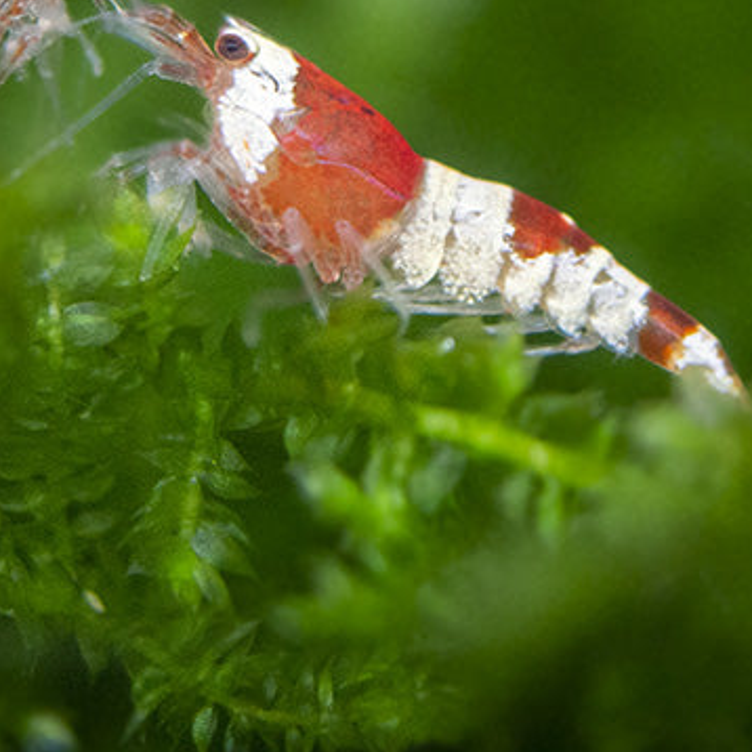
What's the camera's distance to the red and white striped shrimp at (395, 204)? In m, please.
0.055m
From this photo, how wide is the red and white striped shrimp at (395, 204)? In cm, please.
0.4cm
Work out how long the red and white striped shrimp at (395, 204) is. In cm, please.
2.2cm
